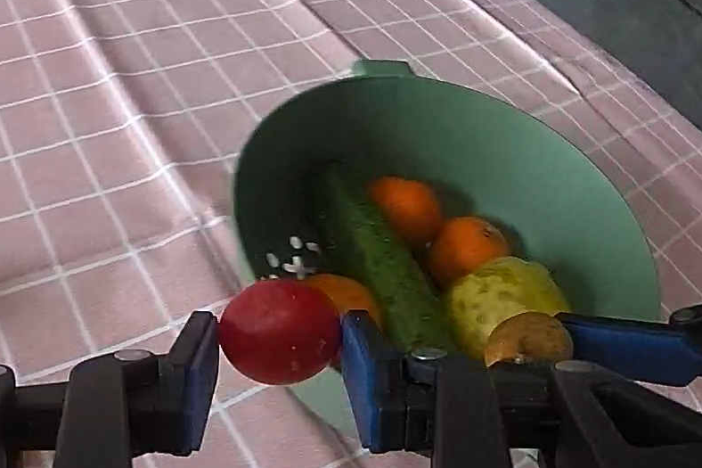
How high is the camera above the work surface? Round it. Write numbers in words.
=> twenty-seven centimetres
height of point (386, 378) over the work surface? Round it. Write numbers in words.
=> seventeen centimetres
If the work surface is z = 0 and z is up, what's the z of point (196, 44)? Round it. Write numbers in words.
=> zero centimetres
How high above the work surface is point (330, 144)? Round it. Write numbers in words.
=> five centimetres
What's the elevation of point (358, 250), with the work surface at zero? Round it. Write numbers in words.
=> five centimetres
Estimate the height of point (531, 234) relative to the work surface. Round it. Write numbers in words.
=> three centimetres
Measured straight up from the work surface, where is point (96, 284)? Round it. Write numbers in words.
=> zero centimetres
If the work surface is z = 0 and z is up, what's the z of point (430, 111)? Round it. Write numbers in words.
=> six centimetres
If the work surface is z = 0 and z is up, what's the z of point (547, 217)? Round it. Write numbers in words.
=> four centimetres
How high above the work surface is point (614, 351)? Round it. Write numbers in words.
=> thirteen centimetres
